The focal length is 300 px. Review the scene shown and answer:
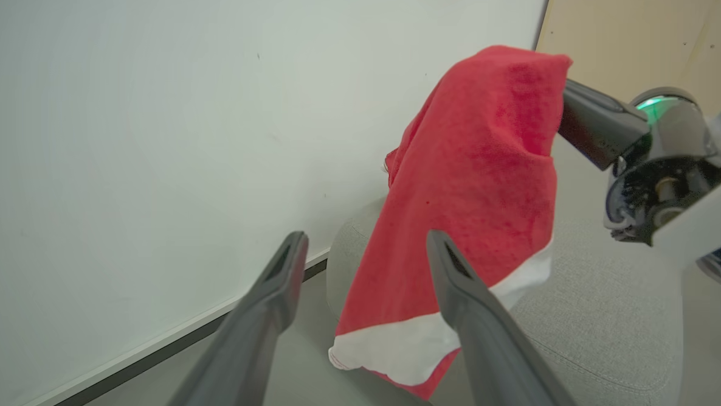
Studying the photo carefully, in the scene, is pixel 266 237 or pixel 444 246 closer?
pixel 444 246

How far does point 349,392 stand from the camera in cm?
61.1

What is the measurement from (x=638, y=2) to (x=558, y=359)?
60.10 inches

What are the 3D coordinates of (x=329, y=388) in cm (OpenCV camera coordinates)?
(-6.8, 40.1, 61.8)

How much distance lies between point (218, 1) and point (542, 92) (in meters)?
0.561

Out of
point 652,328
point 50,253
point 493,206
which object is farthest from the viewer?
point 50,253

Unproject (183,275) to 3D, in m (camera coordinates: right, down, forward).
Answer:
(-0.377, 0.155, 0.619)

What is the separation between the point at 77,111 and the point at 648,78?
1.837 metres

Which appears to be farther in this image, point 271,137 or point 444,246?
point 271,137

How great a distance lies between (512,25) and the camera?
4.161 feet

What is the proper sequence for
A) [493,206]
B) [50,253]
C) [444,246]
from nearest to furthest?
[444,246]
[493,206]
[50,253]

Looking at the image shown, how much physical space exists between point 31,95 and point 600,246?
0.872m

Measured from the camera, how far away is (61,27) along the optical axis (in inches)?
14.81

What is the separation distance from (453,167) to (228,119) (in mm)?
549

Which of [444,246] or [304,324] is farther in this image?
[304,324]

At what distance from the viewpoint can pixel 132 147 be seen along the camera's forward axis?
481 millimetres

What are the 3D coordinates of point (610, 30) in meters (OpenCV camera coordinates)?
(1.040, -0.722, 1.214)

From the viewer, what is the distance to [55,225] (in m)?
0.439

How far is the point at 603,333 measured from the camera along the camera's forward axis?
36.1 cm

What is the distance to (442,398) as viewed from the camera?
46.7cm

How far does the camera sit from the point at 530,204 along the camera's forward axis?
0.453 ft

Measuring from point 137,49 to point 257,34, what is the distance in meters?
0.204

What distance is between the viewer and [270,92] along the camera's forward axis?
2.041ft
